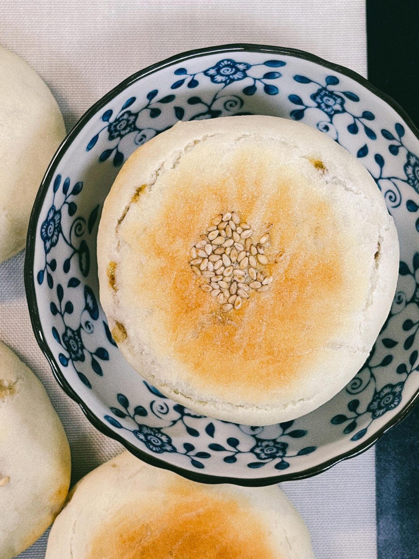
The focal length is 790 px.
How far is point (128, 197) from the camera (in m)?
0.212
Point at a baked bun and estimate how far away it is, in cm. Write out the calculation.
Position in the image: (285, 256)
Opposite edges: (189, 122), (303, 413)
Span in pixels = sqrt((303 - 189)^2 + (413 - 122)^2) = 313 px
Actual span ≈ 8.4 cm
Depth = focal length * actual span / span in pixels = 790 * 8.4 / 313 = 21.2 cm
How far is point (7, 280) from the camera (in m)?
0.250
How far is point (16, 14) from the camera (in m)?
0.247
